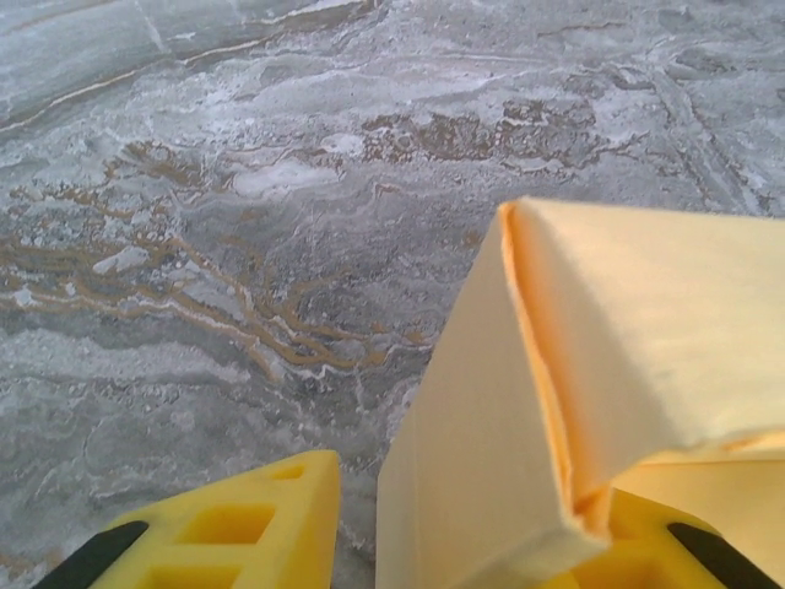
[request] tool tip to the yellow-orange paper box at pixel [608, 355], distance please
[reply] 5.8 cm.
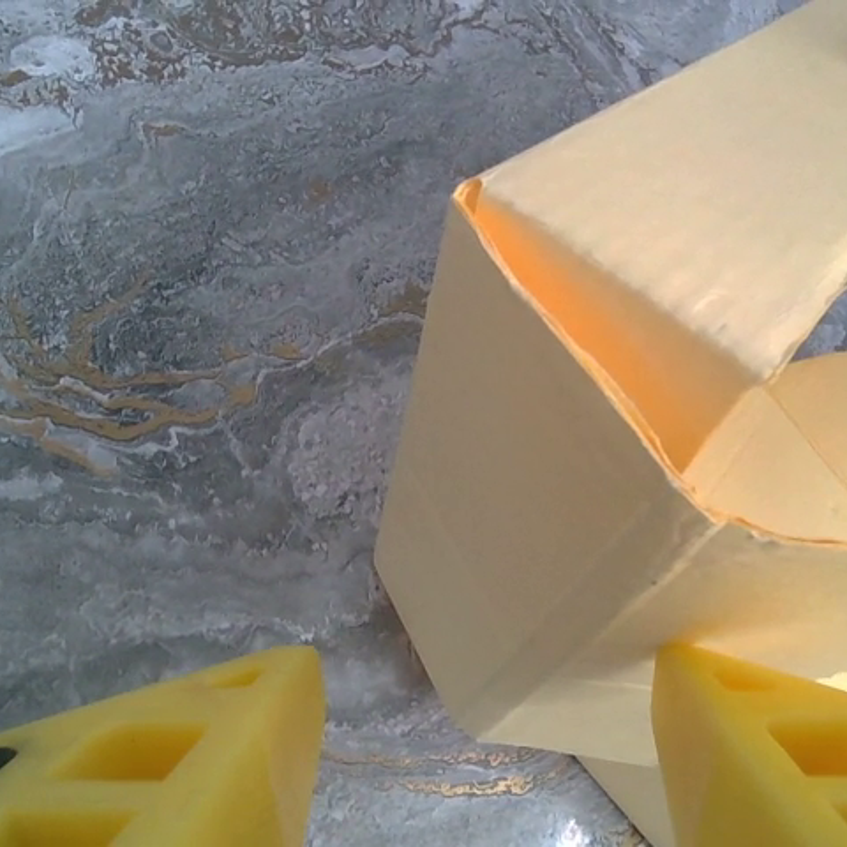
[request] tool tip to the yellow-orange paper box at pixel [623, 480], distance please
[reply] 3.9 cm.
